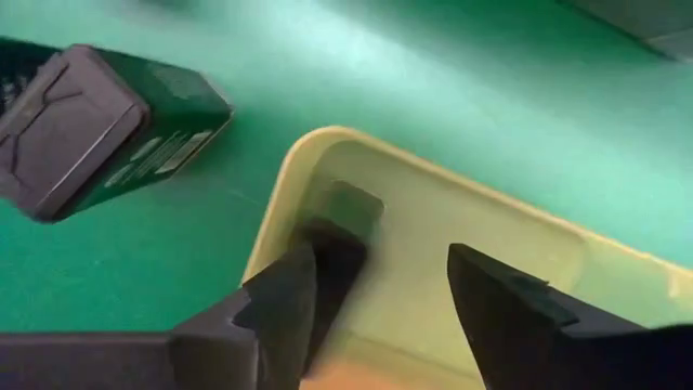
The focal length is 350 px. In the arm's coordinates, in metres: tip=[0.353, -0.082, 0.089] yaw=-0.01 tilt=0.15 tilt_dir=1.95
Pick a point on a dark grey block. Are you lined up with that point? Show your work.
Dark grey block: at (345, 221)
Spot straight below the gripper: (379, 193)
Gap right in the image ≈ -0.019 m
Gap up in the image ≈ -0.016 m
Image right, in the arm's axes = (cos(yaw), sin(yaw)) = (cos(-0.01), sin(-0.01)) = (1.000, -0.010)
Image up, in the arm's axes = (-sin(yaw), cos(yaw)) = (0.010, 1.000)
Move = gap right × image right + gap up × image up = -0.019 × (1.000, -0.010) + (-0.016) × (0.010, 1.000) = (-0.019, -0.016) m
New position = tip + move = (0.353, -0.082) + (-0.019, -0.016) = (0.334, -0.098) m
Distance to move = √((-0.019)² + (-0.016)²) = 0.025 m
Lined up (within 0.02 m)? 0.025 ≥ 0.02, so no
